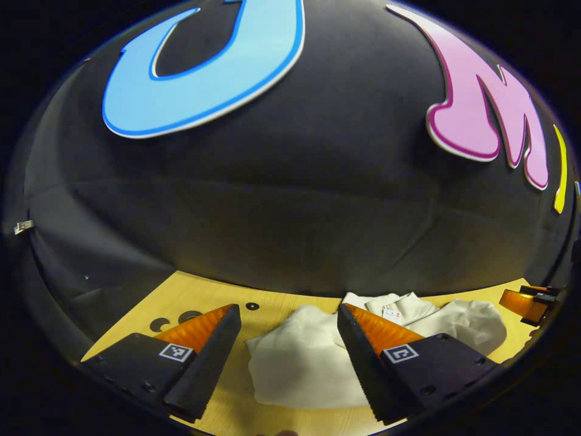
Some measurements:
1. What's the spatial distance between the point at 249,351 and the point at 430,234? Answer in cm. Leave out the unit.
32.6
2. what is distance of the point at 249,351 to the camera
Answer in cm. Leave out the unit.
22.8
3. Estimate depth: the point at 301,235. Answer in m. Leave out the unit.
0.238
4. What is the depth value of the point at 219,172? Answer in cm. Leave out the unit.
19.5
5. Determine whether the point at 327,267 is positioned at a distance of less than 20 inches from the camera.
Yep.
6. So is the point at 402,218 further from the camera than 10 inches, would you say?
Nope.
